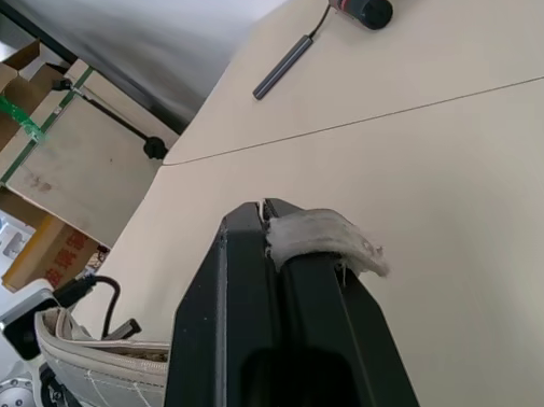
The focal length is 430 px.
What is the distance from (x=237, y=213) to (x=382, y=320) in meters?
0.034

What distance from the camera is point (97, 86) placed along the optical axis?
1179 mm

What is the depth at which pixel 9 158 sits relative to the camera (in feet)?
3.524

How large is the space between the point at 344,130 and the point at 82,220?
0.958 m

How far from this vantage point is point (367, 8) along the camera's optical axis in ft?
1.479

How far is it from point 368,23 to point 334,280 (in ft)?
1.506

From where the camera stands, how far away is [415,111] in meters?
0.358

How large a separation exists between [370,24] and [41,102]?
3.375 ft

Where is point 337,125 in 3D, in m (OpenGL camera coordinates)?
(0.067, 0.081, -0.439)

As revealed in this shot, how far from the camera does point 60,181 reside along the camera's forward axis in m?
1.135

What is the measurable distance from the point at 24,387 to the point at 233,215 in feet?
1.285

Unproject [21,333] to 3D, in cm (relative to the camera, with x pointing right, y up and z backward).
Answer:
(-19.4, -10.1, -31.9)

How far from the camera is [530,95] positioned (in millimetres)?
282

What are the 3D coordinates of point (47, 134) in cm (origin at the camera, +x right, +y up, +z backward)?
(-61.7, 19.1, -111.9)

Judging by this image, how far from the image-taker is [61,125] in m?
1.136

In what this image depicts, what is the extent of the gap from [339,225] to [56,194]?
1.215 metres

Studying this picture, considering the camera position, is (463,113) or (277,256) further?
(463,113)

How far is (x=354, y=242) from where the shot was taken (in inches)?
2.91

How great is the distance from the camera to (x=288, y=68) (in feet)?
2.031
